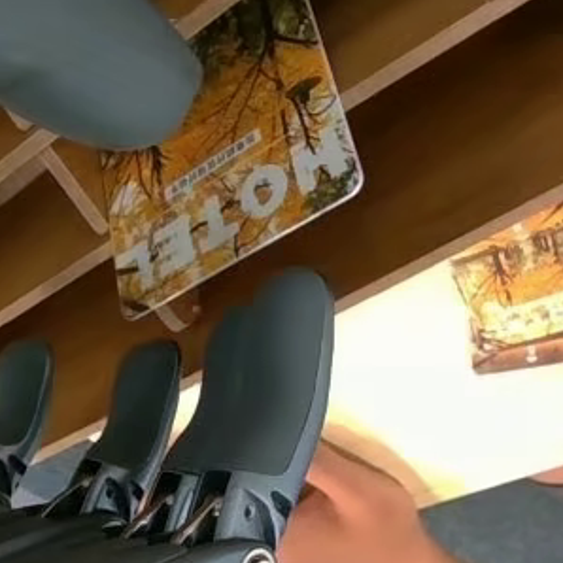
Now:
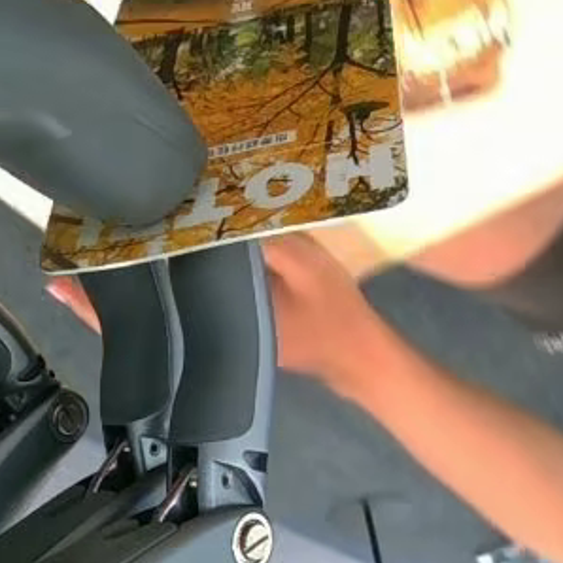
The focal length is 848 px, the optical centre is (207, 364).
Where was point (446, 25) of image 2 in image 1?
[539, 299]
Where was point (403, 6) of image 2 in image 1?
[493, 278]
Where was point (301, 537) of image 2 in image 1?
out of view
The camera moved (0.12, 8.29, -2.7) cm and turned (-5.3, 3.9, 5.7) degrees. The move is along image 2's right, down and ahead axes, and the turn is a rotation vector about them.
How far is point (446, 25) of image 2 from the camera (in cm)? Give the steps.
In image 1: (539, 299)
Lens distortion: small
Without the rotation = (539, 299) rotated by (5.3, -3.9, -5.7) degrees = (466, 192)
Shift in y = 192 - 25 = 167 px
Pixels from centre = 192 - 364 = -172 px
Depth = (focal length * move down - pixels from centre * move ahead) / shift = (848 * 8.29 - (-172) * (-2.7)) / 167 = (7029.92 - 464.4) / 167 = 6565.52 / 167 = 39.3 cm
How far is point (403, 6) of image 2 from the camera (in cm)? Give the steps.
In image 1: (493, 278)
Lens distortion: small
Without the rotation = (493, 278) rotated by (5.3, -3.9, -5.7) degrees = (420, 175)
Shift in y = 175 - 6 = 169 px
Pixels from centre = 175 - 364 = -189 px
Depth = (focal length * move down - pixels from centre * move ahead) / shift = (848 * 8.29 - (-189) * (-2.7)) / 169 = (7029.92 - 510.3) / 169 = 6519.62 / 169 = 38.6 cm
